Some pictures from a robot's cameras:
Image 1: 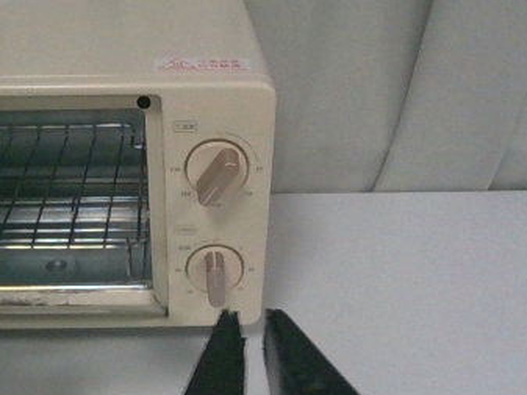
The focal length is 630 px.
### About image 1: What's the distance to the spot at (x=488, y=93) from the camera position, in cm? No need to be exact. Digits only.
57

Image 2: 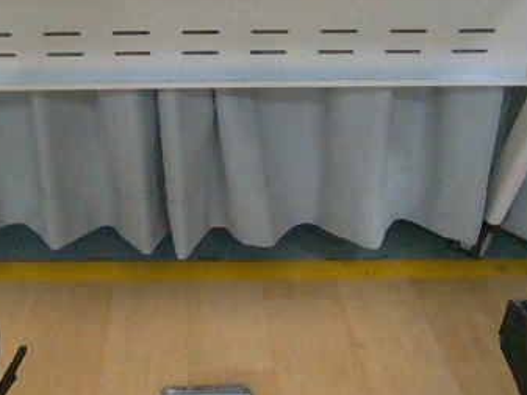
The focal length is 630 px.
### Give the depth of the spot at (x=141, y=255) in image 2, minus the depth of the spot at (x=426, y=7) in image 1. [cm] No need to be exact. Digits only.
51

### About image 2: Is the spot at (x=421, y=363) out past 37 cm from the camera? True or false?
True

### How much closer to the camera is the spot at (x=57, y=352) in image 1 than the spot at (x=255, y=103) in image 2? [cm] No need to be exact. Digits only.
46

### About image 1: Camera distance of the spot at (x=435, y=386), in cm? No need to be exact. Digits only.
45

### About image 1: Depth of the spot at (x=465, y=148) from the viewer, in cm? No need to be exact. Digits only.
62

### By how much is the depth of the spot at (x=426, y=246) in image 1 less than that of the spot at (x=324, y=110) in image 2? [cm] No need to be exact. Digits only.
34

